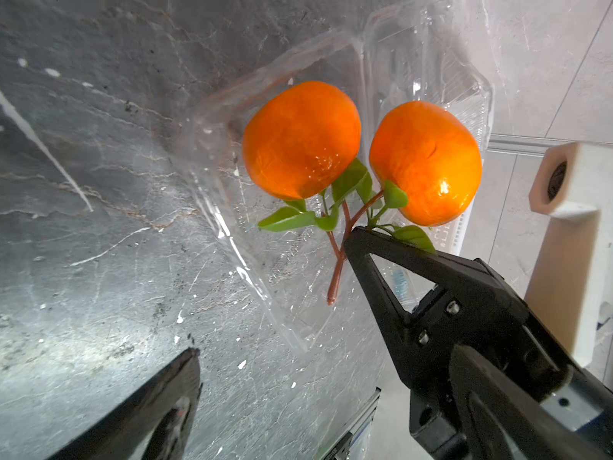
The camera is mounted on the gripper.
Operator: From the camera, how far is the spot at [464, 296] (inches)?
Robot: Its depth is about 4.5 in.
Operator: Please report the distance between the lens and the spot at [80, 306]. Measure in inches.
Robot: It's about 5.1 in away.
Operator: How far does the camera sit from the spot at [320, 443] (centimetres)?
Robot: The camera is 44.0 cm from the spot at [320, 443].
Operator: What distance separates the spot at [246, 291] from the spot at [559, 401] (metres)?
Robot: I'd say 0.186 m.
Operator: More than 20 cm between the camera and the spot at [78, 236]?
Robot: no
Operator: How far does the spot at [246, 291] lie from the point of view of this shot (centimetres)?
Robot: Depth: 21.1 cm.
